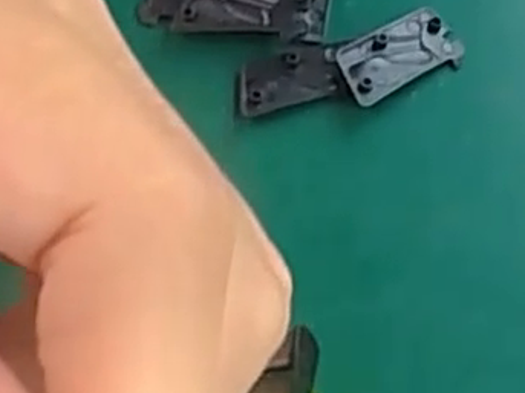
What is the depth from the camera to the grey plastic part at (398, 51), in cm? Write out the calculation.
Opposite edges: (343, 80), (451, 31)
True size across the view ~ 3.0 cm
Size in the image = sqrt((451 - 343)**2 + (80 - 31)**2) = 119 px
Focal length ~ 1010 px
Distance from the camera = focal length * true size / size in the image = 1010 * 3.0 / 119 = 25.5 cm
